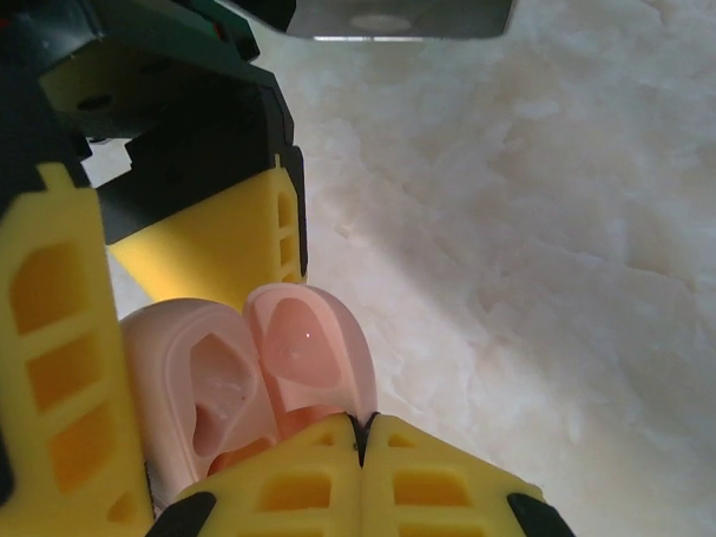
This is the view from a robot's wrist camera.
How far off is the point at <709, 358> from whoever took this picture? 0.210 meters
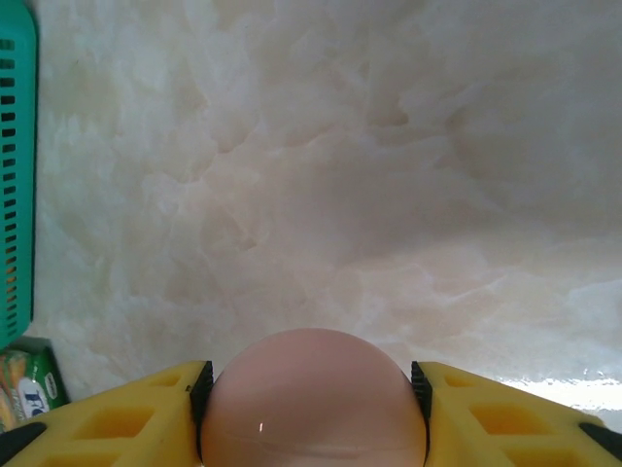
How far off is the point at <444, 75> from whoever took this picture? 0.116 meters
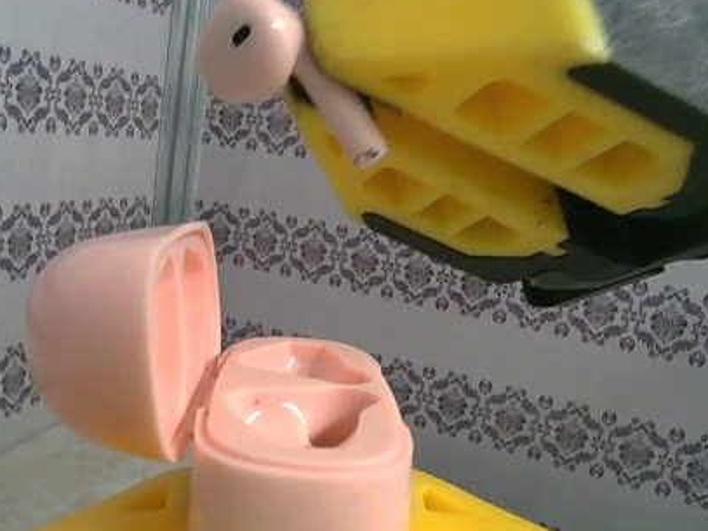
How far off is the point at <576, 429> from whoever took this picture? 0.702 meters
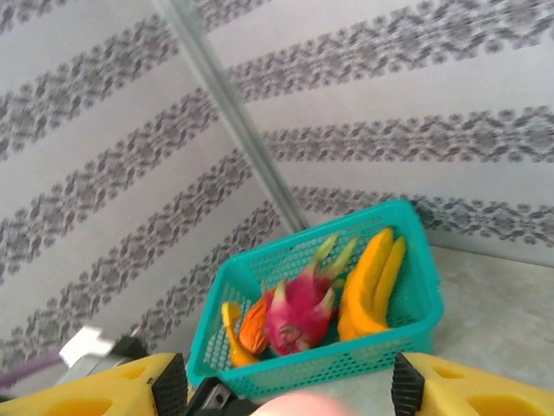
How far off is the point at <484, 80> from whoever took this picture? 0.428 meters
